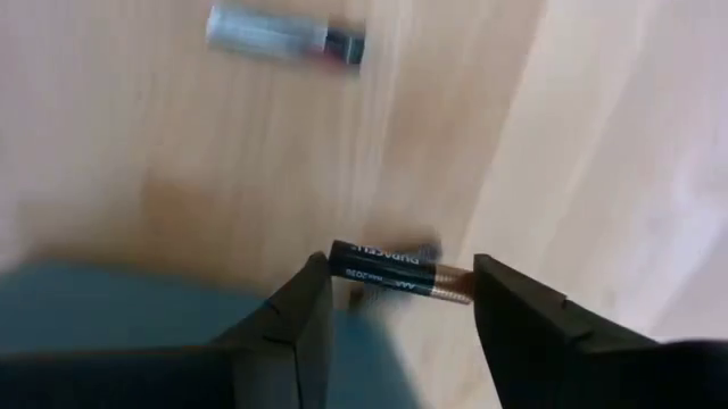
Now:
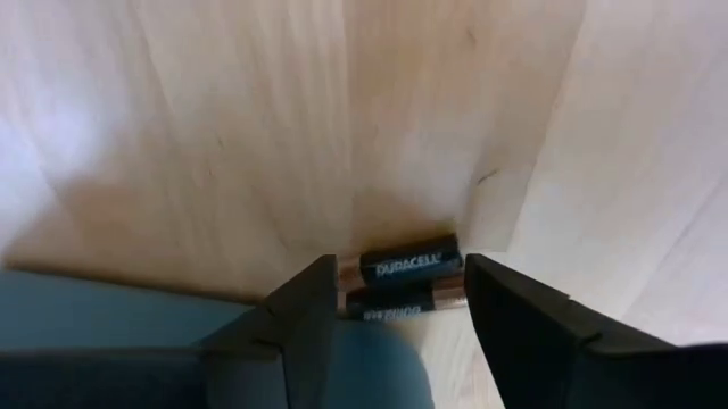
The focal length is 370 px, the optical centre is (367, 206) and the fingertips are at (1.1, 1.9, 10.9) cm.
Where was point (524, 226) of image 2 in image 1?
[475, 225]
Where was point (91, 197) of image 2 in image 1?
[167, 195]
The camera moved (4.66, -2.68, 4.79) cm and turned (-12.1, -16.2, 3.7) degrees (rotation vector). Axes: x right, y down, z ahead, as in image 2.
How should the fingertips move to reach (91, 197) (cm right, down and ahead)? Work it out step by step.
In image 1: (167, 195)
Lens distortion: small
Without the rotation = (167, 195) rotated by (12.1, 16.2, -3.7) degrees = (282, 129)
Parallax in x = 282 - 91 = 191 px
Pixels from centre = 282 - 367 = -85 px
Depth = (focal length × move right - pixels from centre × move ahead) / parallax = (370 × 4.66 - (-85) × 4.79) / 191 = (1724.2 - (-407.15)) / 191 = 2131.35 / 191 = 11.2 cm
Right of the camera = (x - centre x) × depth / focal length = (91 - 367) × 11.2 / 370 = -8.4 cm
Down from the camera = (y - centre y) × depth / focal length = (197 - 206) × 11.2 / 370 = -0.3 cm
From the fingertips = (right, down, depth) - fingertips = (-8.4, -0.3, 11.2) - (1.1, 1.9, 10.9) = (-9.5, -2.2, 0.3) cm
Is that point where the fingertips would close? no
